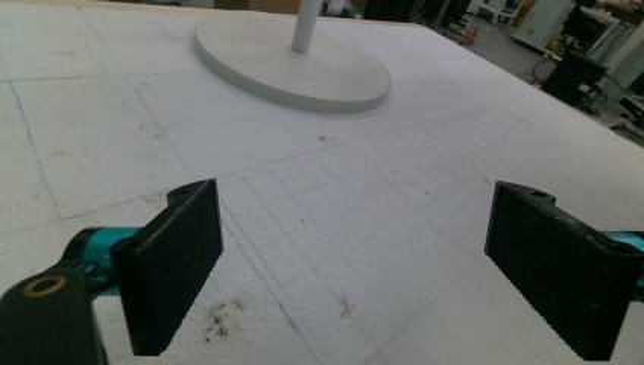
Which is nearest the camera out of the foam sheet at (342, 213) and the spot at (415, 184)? foam sheet at (342, 213)
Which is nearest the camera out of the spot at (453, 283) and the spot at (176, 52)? spot at (453, 283)
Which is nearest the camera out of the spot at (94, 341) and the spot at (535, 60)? spot at (94, 341)
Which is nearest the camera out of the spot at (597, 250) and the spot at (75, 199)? spot at (597, 250)
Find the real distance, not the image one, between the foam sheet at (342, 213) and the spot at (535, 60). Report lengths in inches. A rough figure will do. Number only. 159
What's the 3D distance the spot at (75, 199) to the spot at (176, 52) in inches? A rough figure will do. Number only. 8
